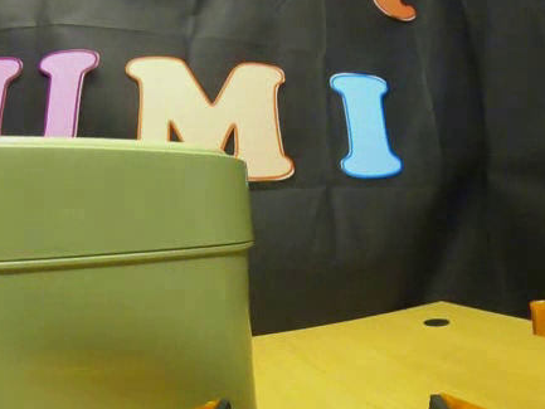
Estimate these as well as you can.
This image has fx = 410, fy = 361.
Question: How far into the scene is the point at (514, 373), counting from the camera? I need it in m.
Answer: Approximately 0.422 metres.

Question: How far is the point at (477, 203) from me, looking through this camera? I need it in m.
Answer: Its depth is about 0.939 metres.

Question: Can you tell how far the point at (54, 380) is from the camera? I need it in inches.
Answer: It's 5.1 inches away.

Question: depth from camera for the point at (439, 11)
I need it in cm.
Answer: Roughly 100.2 centimetres from the viewpoint.

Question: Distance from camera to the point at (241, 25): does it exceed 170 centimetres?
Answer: nope

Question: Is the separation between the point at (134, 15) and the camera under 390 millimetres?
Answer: nope

